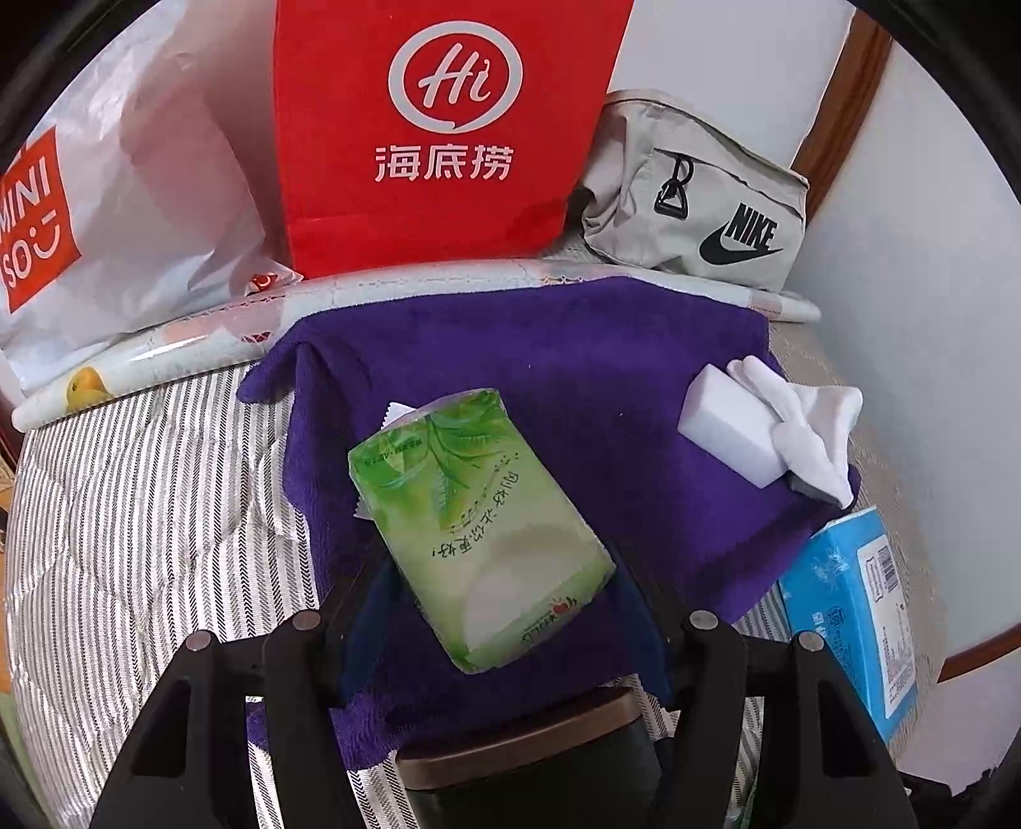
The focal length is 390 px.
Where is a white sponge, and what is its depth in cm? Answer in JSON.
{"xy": [728, 428], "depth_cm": 21.6}
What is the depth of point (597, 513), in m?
0.197
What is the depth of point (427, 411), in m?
0.122
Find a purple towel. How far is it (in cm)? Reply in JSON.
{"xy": [575, 358], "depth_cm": 25.3}
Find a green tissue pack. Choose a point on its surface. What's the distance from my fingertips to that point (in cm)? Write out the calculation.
Where the fingertips would meet: at (503, 545), depth ≈ 13.1 cm
Green tissue pack: at (473, 511), depth ≈ 10.5 cm
Forward = object depth − fingertip depth = 10.5 − 13.1 = -2.6 cm
Right of the fingertips ≈ -0.8 cm
Down from the fingertips ≈ -1.6 cm
Straight-line distance = √(forward² + right² + down²) = √((-2.6)² + (-0.8)² + (-1.6)²) = 3.2 cm
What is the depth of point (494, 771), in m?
0.081
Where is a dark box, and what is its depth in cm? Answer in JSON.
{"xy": [530, 766], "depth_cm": 8.4}
